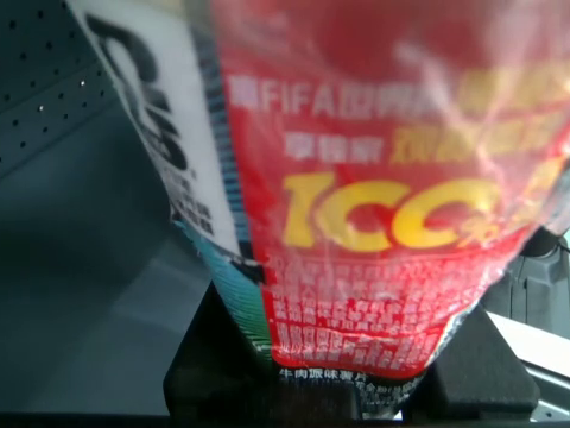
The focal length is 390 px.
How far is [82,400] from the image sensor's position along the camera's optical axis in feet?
0.82

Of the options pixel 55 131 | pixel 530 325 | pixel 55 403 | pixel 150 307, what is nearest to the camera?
pixel 55 403

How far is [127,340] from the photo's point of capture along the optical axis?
0.926 ft

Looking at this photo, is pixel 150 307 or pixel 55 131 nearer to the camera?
pixel 150 307

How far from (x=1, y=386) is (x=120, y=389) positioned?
0.231ft

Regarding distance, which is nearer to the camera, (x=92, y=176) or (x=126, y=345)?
(x=126, y=345)

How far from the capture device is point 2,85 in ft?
1.01

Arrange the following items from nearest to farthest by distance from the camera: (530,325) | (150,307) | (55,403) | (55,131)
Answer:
(55,403) → (150,307) → (55,131) → (530,325)

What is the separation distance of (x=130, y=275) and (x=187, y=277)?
4.5 centimetres

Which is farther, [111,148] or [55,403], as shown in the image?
[111,148]

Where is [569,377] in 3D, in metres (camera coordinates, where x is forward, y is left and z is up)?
(0.435, -0.331, -0.190)

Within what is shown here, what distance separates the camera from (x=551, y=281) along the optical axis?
1.797 ft

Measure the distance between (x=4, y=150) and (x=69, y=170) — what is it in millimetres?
51

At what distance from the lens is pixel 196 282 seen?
1.074 ft

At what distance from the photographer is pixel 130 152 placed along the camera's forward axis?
40.2cm

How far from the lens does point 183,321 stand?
0.30 m

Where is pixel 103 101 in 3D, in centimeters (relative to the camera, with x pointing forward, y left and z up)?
(42.1, 19.3, 12.0)

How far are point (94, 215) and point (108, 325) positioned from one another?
0.10 metres

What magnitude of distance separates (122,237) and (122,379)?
0.401 ft

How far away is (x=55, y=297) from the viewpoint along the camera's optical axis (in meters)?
0.29

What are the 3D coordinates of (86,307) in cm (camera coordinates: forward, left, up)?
(29.1, 14.8, -7.0)

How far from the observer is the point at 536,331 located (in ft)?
1.55

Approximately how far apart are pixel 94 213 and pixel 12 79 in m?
0.12
